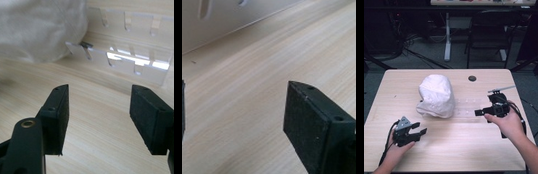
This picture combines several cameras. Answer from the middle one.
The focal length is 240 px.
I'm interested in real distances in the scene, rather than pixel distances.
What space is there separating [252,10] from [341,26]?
0.104 meters

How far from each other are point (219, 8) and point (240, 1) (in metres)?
0.022

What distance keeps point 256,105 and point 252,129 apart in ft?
0.066

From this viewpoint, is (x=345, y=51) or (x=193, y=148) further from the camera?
(x=345, y=51)

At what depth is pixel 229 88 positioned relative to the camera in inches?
7.02

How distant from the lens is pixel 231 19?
0.201m

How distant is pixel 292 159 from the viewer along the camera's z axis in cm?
15.6

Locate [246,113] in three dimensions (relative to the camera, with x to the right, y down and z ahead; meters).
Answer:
(-0.016, 0.019, 0.168)

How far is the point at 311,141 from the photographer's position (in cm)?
9.1

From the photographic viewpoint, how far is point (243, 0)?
197 mm

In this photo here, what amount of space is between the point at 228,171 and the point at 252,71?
0.086 metres

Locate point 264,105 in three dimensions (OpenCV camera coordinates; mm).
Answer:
(-4, 14, 177)

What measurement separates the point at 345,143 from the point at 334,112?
1.1 cm

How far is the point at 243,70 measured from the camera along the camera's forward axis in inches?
7.63

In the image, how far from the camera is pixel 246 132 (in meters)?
0.158

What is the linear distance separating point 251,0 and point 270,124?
106 millimetres

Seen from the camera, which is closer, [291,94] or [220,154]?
[291,94]

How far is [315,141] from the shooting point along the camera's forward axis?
3.45 inches

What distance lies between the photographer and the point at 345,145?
0.084 metres

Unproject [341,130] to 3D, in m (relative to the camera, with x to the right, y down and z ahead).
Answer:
(0.022, 0.014, 0.081)

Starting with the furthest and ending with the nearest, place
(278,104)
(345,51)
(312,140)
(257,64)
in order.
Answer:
(345,51) > (257,64) > (278,104) > (312,140)

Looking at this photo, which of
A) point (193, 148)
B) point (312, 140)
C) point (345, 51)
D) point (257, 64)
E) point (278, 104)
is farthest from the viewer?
point (345, 51)

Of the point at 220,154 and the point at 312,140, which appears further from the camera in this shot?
the point at 220,154
